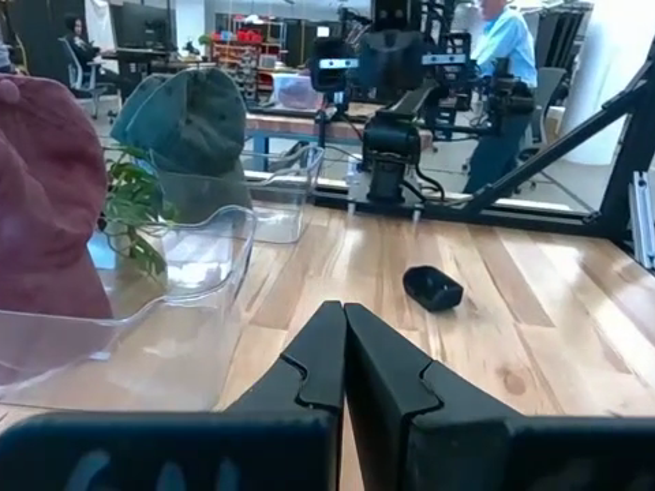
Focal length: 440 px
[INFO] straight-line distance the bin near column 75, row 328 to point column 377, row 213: 565 millimetres
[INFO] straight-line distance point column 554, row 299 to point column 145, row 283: 487 millimetres
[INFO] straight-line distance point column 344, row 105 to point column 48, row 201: 394 millimetres
